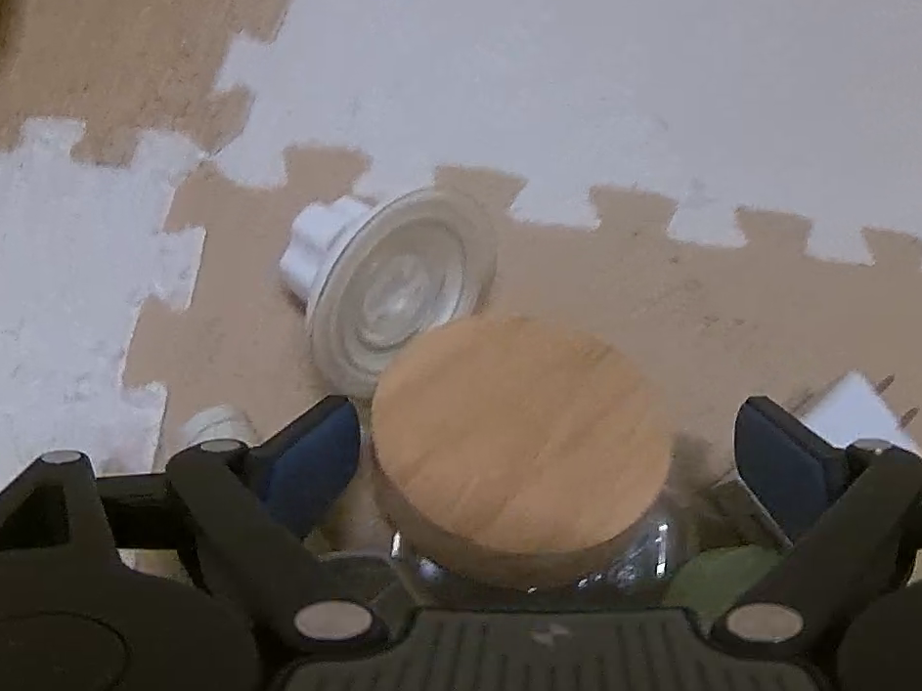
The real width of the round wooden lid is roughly 5.4 cm.
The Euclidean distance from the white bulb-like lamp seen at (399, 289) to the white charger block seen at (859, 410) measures 12.0 cm.
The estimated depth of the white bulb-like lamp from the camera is 16.8 cm.
